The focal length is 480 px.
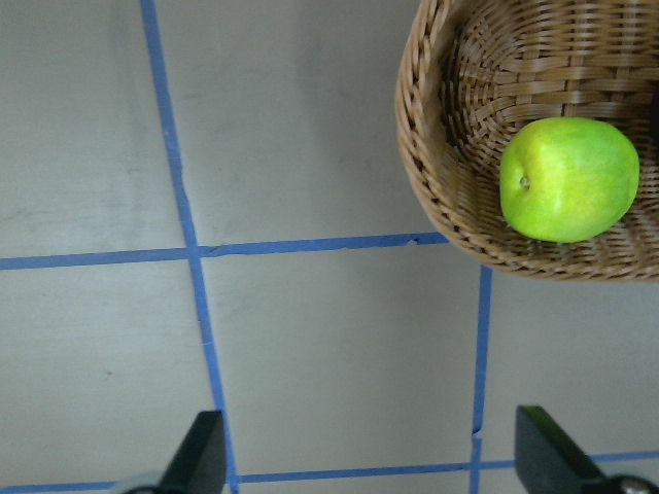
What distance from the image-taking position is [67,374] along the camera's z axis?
1.379 ft

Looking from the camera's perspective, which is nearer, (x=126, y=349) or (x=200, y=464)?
(x=200, y=464)

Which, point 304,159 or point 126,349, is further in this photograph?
point 126,349

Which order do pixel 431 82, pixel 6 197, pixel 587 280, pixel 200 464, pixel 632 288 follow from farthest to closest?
1. pixel 632 288
2. pixel 6 197
3. pixel 587 280
4. pixel 431 82
5. pixel 200 464

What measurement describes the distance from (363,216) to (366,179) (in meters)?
0.029

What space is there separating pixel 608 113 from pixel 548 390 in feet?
0.802

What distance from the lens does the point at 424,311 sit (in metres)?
0.401

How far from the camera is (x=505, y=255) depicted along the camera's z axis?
310mm

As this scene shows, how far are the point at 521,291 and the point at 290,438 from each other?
249mm

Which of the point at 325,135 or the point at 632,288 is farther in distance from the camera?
the point at 632,288

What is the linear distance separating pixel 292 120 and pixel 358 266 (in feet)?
0.407

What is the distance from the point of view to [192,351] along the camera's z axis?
16.25 inches

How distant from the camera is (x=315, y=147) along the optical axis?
1.146 ft

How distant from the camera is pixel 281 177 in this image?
357mm

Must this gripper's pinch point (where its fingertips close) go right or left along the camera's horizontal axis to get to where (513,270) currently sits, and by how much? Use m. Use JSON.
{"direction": "right", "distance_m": 0.109}

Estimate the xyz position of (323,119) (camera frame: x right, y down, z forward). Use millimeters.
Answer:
(-5, -92, 342)

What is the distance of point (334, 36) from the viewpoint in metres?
0.322

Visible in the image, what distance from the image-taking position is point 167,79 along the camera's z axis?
33.1 centimetres

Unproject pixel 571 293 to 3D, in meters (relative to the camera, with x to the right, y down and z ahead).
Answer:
(0.201, 0.038, 0.398)

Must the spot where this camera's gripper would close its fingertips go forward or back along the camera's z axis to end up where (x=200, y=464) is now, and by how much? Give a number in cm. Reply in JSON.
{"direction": "back", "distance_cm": 4.1}

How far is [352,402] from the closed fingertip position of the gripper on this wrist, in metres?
0.288

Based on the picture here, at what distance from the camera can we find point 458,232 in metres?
0.307

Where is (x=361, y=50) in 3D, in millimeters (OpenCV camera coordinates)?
(21, -135, 325)

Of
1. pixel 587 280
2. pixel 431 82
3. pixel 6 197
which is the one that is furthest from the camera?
pixel 6 197

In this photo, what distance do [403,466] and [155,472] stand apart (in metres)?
0.240

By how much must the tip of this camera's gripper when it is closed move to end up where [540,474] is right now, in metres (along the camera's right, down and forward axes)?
(0.044, 0.003, -0.033)

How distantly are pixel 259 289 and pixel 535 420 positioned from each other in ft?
0.931
